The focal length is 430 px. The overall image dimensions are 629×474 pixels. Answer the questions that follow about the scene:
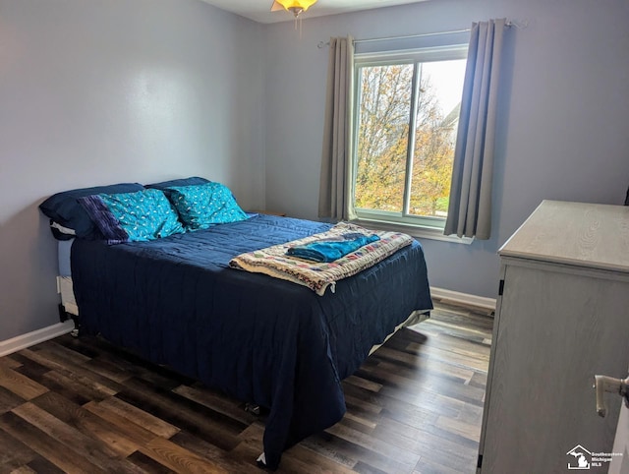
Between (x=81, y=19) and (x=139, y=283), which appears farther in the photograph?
(x=81, y=19)

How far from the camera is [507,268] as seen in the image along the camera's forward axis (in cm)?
144

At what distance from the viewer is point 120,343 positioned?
258 cm

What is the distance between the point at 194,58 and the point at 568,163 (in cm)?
310

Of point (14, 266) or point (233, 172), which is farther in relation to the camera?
point (233, 172)

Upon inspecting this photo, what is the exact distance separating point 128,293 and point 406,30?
3.01 meters

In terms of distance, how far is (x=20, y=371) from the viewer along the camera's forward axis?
8.06ft

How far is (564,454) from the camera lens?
1434mm

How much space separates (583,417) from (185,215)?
2.65 m

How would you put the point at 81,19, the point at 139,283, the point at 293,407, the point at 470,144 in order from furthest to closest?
the point at 470,144
the point at 81,19
the point at 139,283
the point at 293,407

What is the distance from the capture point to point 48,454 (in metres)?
1.82

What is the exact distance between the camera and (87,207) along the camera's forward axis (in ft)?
8.67

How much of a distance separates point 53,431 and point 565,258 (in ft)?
7.35

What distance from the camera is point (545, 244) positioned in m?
1.52

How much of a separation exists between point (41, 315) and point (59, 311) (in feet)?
0.36

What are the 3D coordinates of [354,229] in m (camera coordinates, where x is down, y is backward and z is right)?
(-0.05, -2.96, 0.28)

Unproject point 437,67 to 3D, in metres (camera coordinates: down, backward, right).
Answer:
(-1.44, -3.62, 1.05)

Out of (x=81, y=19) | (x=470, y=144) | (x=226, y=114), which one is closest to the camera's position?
(x=81, y=19)

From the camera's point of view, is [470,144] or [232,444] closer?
[232,444]

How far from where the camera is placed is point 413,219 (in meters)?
3.92

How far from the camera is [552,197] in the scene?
3254mm

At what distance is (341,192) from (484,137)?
1.33 metres

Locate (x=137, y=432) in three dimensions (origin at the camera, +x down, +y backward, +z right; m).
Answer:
(0.90, -1.97, -0.82)
